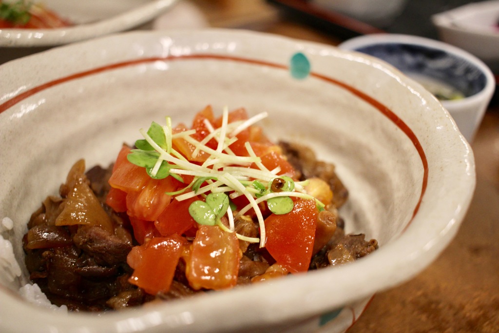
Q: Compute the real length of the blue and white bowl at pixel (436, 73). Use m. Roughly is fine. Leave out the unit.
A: 0.08
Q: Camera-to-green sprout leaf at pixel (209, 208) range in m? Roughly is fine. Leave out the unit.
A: 0.15
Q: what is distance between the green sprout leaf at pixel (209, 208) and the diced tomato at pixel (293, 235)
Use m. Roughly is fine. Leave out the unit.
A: 0.03
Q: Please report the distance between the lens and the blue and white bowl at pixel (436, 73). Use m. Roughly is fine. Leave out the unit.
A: 0.27
